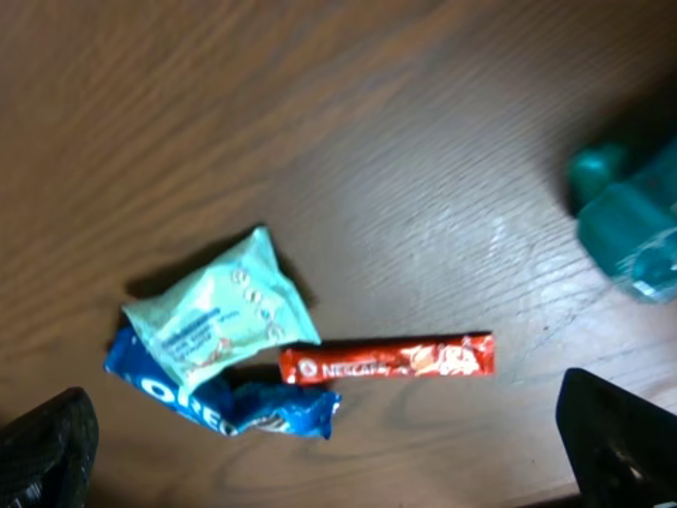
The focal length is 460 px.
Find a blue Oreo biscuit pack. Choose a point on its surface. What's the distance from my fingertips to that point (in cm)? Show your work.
Where the fingertips would meet: at (315, 420), depth ≈ 9.5 cm
Blue Oreo biscuit pack: at (274, 408), depth ≈ 34.6 cm
Ahead = object depth − fingertip depth = 34.6 − 9.5 = 25.1 cm
Right of the fingertips ≈ -3.1 cm
Down from the fingertips ≈ 8.3 cm
Straight-line distance = √(ahead² + right² + down²) = √(25.1² + (-3.1)² + 8.3²) = 26.6 cm
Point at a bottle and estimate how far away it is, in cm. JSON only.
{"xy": [673, 198], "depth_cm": 20.4}
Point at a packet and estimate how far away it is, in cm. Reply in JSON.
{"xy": [230, 312], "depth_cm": 30.7}
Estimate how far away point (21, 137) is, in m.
0.286
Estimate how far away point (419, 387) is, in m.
0.356
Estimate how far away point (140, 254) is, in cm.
32.1
